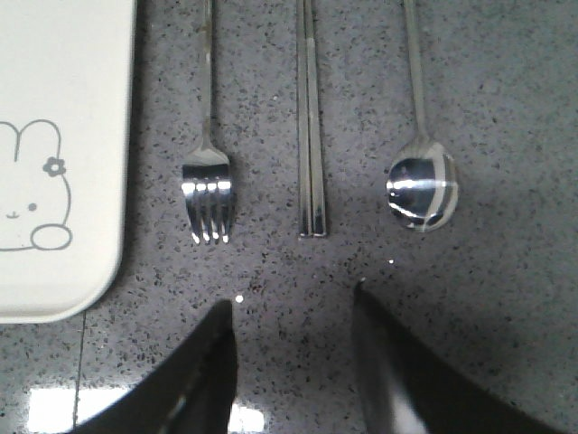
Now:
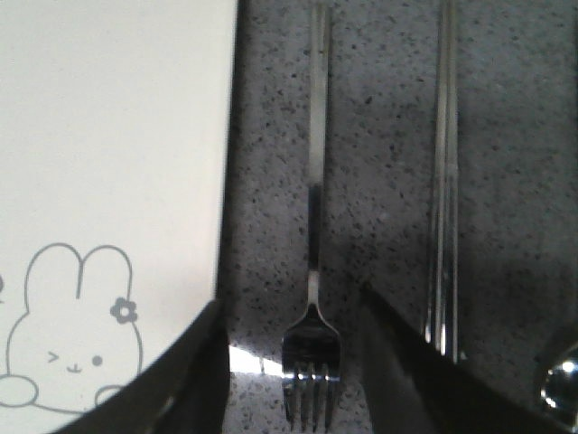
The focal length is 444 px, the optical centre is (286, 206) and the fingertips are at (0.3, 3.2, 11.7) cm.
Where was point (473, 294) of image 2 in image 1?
[334, 130]
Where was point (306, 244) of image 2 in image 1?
[203, 108]
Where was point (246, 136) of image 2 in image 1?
[151, 34]
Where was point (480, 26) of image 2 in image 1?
out of view
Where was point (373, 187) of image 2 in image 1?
[253, 62]
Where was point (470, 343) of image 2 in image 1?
[334, 165]
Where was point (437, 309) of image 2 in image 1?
[306, 140]
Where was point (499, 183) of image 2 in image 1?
[348, 52]
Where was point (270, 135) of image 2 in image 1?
[171, 32]
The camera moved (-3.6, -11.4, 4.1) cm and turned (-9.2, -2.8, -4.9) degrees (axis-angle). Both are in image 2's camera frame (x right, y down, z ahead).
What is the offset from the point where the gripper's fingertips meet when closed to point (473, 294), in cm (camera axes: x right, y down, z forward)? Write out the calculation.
Match in image 1: (334, 130)
Lens distortion: small
With the camera's turn undone = (334, 130) rotated by (9.2, 2.8, 4.9) degrees = (368, 59)
Parallax in y = 59 − 294 = -235 px
Pixels from centre = 59 − 206 = -147 px
Depth = (focal length × move down − pixels from centre × move ahead) ÷ parallax = (444 × (-11.4) − (-147) × 4.1) ÷ (-235) = (-5061.6 − (-602.7)) ÷ (-235) = -4458.9 ÷ (-235) = 19.0 cm
Right of the camera = (x − centre x) × depth ÷ focal length = (473 − 286) × 19.0 ÷ 444 = 8.0 cm
Down from the camera = (y − centre y) × depth ÷ focal length = (294 − 206) × 19.0 ÷ 444 = 3.8 cm
From the fingertips = (right, down, depth) − fingertips = (8.0, 3.8, 19.0) − (0.3, 3.2, 11.7) = (7.7, 0.6, 7.3) cm
Between the fingers? no
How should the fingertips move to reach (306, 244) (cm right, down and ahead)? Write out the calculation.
Match in image 1: (203, 108)
Lens distortion: small
With the camera's turn undone = (203, 108) rotated by (9.2, 2.8, 4.9) degrees = (234, 25)
Parallax in y = 25 − 244 = -219 px
Pixels from centre = 25 − 206 = -181 px
Depth = (focal length × move down − pixels from centre × move ahead) ÷ parallax = (444 × (-11.4) − (-181) × 4.1) ÷ (-219) = (-5061.6 − (-742.1)) ÷ (-219) = -4319.5 ÷ (-219) = 19.7 cm
Right of the camera = (x − centre x) × depth ÷ focal length = (306 − 286) × 19.7 ÷ 444 = 0.9 cm
Down from the camera = (y − centre y) × depth ÷ focal length = (244 − 206) × 19.7 ÷ 444 = 1.7 cm
From the fingertips = (right, down, depth) − fingertips = (0.9, 1.7, 19.7) − (0.3, 3.2, 11.7) = (0.6, -1.5, 8.0) cm
Between the fingers? no
